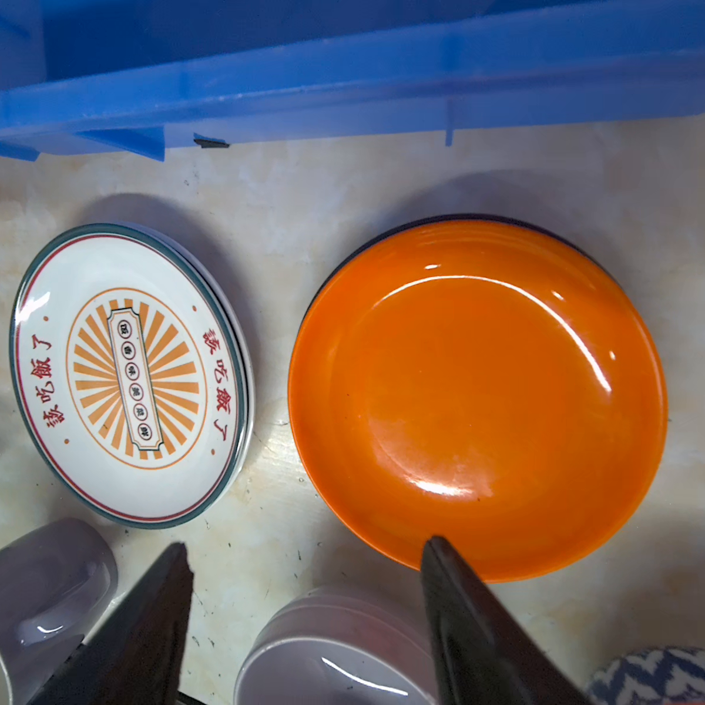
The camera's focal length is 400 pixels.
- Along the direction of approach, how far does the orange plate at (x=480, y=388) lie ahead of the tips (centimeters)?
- Around 9.3 centimeters forward.
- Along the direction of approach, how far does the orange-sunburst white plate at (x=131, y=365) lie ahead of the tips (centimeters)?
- Around 16.7 centimeters forward.
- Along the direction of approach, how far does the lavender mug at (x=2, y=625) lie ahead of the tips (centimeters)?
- Around 7.6 centimeters forward.
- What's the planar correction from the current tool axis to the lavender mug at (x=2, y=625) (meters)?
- The in-plane displacement from the gripper axis to the lavender mug at (x=2, y=625) amounts to 0.178 meters left and 0.160 meters down.
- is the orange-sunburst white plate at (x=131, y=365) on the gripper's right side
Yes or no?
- No.
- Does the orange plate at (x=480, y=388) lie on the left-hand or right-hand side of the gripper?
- Easy: right.
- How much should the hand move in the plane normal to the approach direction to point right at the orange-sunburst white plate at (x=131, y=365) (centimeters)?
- To center the orange-sunburst white plate at (x=131, y=365) on the tool axis, the gripper moves 11.5 centimeters left and 4.8 centimeters down.
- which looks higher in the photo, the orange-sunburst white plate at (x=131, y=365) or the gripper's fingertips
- The orange-sunburst white plate at (x=131, y=365) is higher in the photo.
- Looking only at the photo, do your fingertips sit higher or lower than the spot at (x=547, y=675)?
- In the photo, the fingertips appear higher than the spot at (x=547, y=675).
